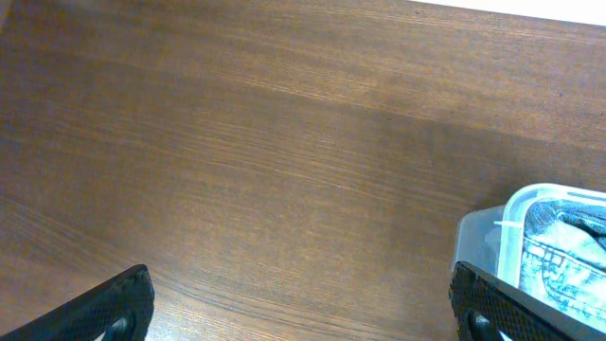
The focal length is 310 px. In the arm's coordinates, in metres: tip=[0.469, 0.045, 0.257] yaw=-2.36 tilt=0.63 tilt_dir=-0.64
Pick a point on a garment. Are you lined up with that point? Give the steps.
Garment: at (562, 268)
Going straight down, the gripper lands at: (326, 237)
Offset right in the picture ≈ 0.173 m
Offset up in the picture ≈ -0.013 m
Picture right, in the arm's axes = (cos(yaw), sin(yaw)) = (cos(-2.36), sin(-2.36)) = (-0.710, -0.704)
Picture up, in the arm's axes = (-sin(yaw), cos(yaw)) = (0.704, -0.710)
Move = offset right · picture right + offset up · picture up = 0.173 · (-0.710, -0.704) + (-0.013) · (0.704, -0.710) = (-0.132, -0.113) m
Goal = tip + move = (0.469, 0.045) + (-0.132, -0.113) = (0.337, -0.068) m
Distance to move = √((-0.132)² + (-0.113)²) = 0.174 m
Lined up (within 0.02 m)? 0.174 ≥ 0.02, so no
